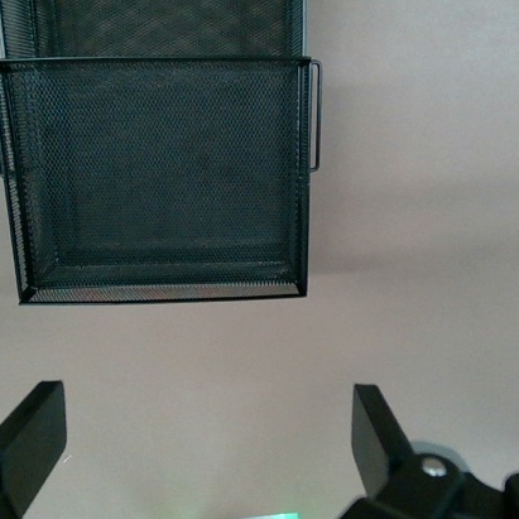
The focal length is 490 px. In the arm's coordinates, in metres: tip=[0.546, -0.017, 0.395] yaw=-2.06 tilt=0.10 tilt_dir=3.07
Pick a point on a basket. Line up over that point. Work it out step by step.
Basket: at (157, 86)
Spot straight below the gripper: (218, 202)
Gap right in the picture ~ -0.054 m
Gap up in the picture ~ 0.121 m
Picture right, in the arm's axes = (cos(yaw), sin(yaw)) = (cos(-2.06), sin(-2.06)) = (-0.470, -0.883)
Picture up, in the arm's axes = (-sin(yaw), cos(yaw)) = (0.883, -0.470)
Move = gap right * picture right + gap up * picture up = -0.054 * (-0.470, -0.883) + 0.121 * (0.883, -0.470) = (0.132, -0.009) m
Target = tip + move = (0.546, -0.017) + (0.132, -0.009) = (0.678, -0.026) m
Length of the move = sqrt(0.132**2 + (-0.009)**2) = 0.132 m
Lined up before the move (within 0.02 m)? 0.132 >= 0.02, so no
